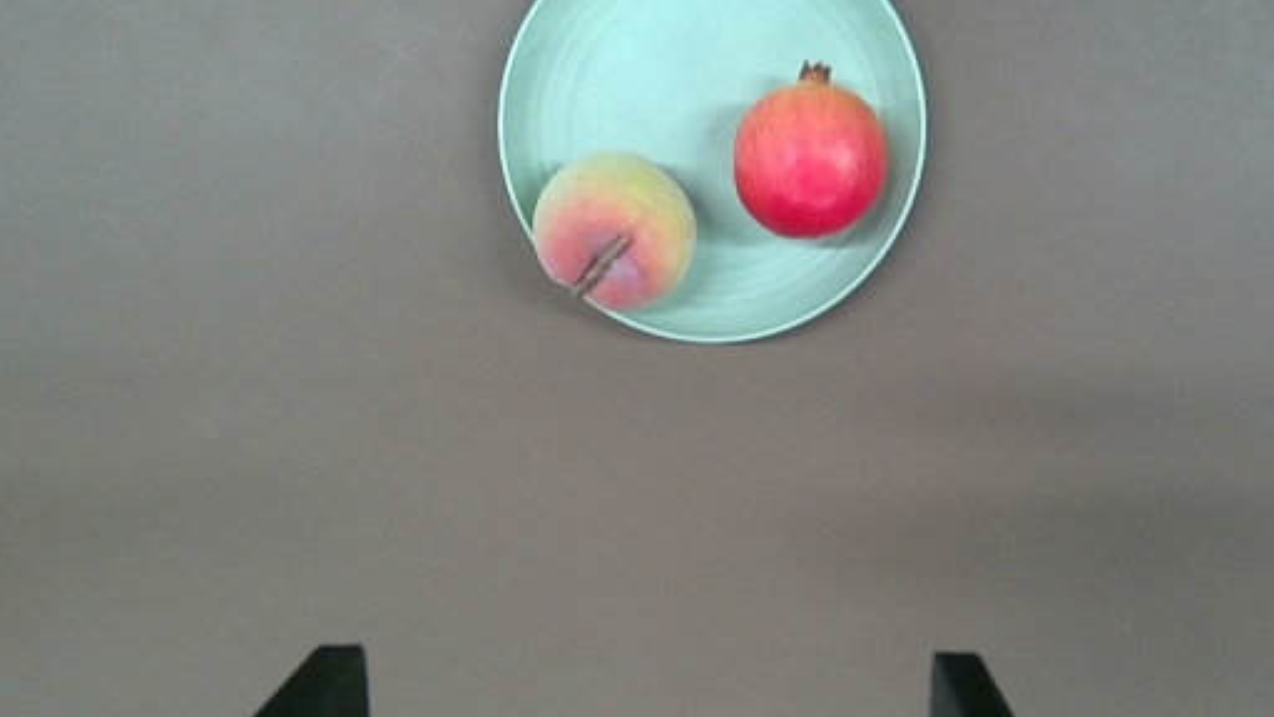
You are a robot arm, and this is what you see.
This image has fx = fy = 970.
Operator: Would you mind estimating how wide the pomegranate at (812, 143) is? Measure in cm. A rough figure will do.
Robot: 8 centimeters
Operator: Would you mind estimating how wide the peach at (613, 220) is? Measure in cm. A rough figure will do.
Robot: 8 centimeters
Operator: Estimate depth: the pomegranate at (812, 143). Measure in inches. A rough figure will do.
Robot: Roughly 18 inches.
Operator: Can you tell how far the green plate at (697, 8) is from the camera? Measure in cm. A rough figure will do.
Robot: It's about 52 centimeters away.
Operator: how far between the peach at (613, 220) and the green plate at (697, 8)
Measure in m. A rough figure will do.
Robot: 0.14 meters or so.
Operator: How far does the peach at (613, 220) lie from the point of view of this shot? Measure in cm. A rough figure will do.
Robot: 47 centimeters from the camera.
